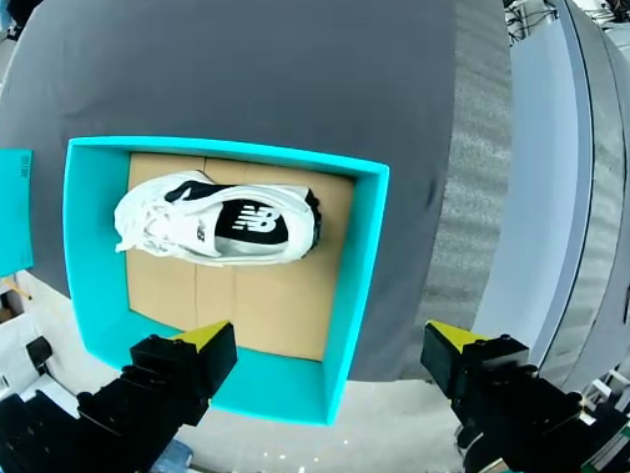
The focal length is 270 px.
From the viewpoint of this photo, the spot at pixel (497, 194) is 34.6 centimetres away.
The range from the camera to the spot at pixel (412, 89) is 31.5 centimetres.
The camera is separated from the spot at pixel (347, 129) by 32.9 centimetres.
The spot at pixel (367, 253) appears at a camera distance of 22.2 centimetres.
